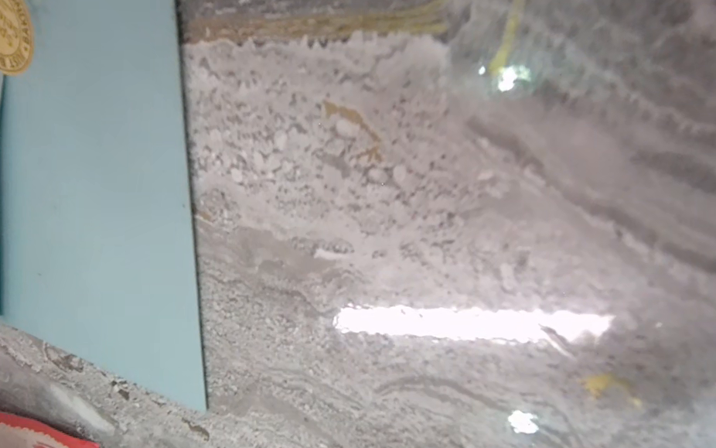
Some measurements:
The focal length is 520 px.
Are the camera and the point at (x=408, y=288) less than 0.3 m apart? Return a boolean.
Answer: True
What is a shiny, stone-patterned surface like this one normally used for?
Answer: It is normally used as a countertop, tabletop or floor.
Distance from the point at (x=697, y=385) to the point at (x=83, y=364), in metres?
Answer: Around 0.193 m.
Give the depth of the point at (x=697, y=385) relative to the camera. (in metres)
Answer: Around 0.106 m.
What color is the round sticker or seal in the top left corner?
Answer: Gold or yellow.
In this image, which is closer: the light blue envelope @ (x=86, y=187) or the point at (x=417, y=283)?
Answer: The point at (x=417, y=283).
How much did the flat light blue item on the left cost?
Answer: The photo doesn't show a price, so I can't tell what it cost.
